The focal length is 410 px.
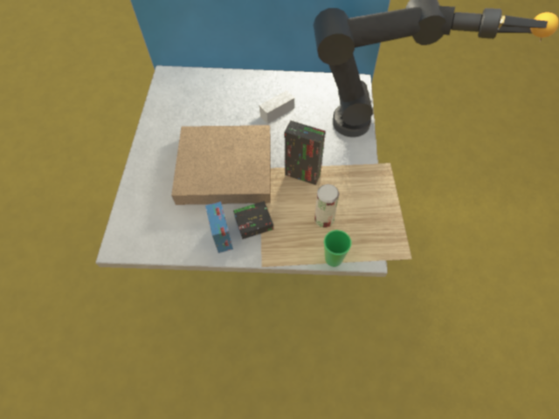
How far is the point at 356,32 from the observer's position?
0.98m

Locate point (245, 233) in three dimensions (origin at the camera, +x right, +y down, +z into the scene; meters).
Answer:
(-0.084, 0.061, 1.041)

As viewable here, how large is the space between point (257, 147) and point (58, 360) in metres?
1.36

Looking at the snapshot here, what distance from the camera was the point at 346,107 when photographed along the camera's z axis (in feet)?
3.74

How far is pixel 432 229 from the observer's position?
209.0 centimetres

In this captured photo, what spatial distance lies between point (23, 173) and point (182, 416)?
157.5cm

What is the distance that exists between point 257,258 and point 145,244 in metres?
0.29

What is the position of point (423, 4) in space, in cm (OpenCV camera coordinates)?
(37.6, -53.6, 105.0)

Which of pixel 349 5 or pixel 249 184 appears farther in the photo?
pixel 349 5

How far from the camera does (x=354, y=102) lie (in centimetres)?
112.8

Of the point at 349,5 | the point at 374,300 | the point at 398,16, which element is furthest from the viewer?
the point at 374,300

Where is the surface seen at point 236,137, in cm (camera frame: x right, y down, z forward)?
(-12.2, -20.5, 117.7)

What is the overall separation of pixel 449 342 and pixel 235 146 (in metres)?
1.34

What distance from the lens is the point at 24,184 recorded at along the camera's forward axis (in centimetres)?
228.1

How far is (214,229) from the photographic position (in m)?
0.97

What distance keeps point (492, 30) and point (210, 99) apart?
0.83 metres

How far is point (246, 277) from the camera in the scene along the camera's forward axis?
197.9 centimetres

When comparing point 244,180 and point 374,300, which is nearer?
point 244,180

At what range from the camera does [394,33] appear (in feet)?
3.37

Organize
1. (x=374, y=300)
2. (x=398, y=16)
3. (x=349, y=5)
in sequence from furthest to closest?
(x=374, y=300)
(x=349, y=5)
(x=398, y=16)

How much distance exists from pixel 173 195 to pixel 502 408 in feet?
5.22

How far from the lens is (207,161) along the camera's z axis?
3.719 ft

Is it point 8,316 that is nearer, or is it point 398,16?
point 398,16
